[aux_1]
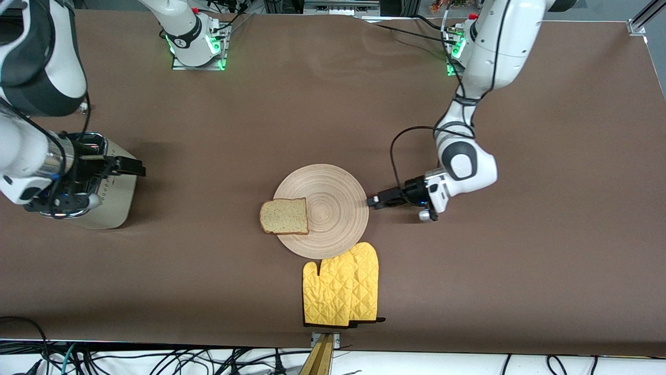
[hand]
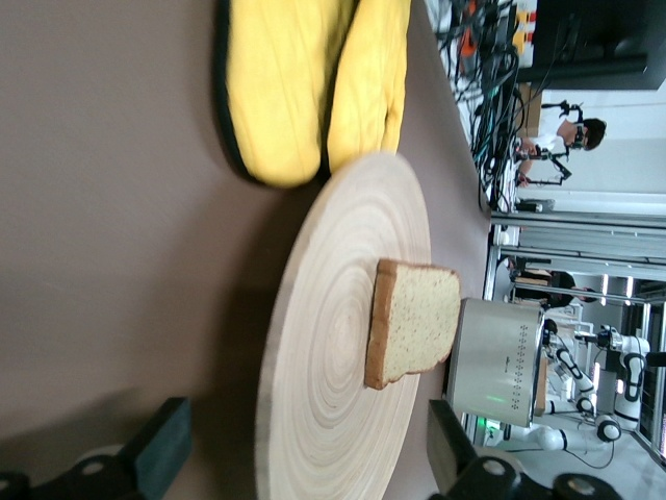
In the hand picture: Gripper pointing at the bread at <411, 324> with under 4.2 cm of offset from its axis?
No

